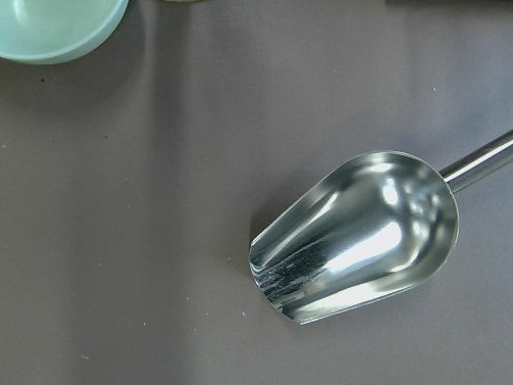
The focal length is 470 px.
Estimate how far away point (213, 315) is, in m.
0.36
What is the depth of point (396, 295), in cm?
35.7
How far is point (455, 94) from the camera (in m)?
0.36
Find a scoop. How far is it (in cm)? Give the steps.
Position in the image: (374, 228)
Edges: (394, 152), (439, 267)
Apparent size = √((439 − 394)² + (267 − 152)²) = 123 px
Real size ≈ 8.5 cm
Distance = focal length × real size / apparent size = 470 × 8.5 / 123 = 32.5 cm
